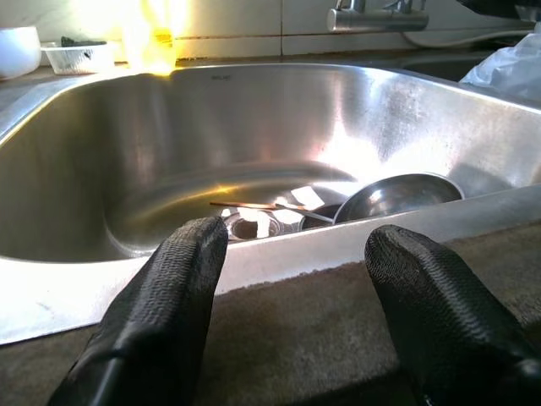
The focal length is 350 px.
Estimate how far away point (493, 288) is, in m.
0.107
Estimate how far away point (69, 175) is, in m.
0.359
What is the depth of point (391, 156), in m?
0.510
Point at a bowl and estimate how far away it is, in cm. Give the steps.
Position in the image: (19, 42)
Opposite edges: (20, 27), (20, 75)
Apparent size = 75 - 27 = 48 px
Actual size ≈ 5.7 cm
Depth = focal length · actual size / apparent size = 350 · 5.7 / 48 = 41.6 cm
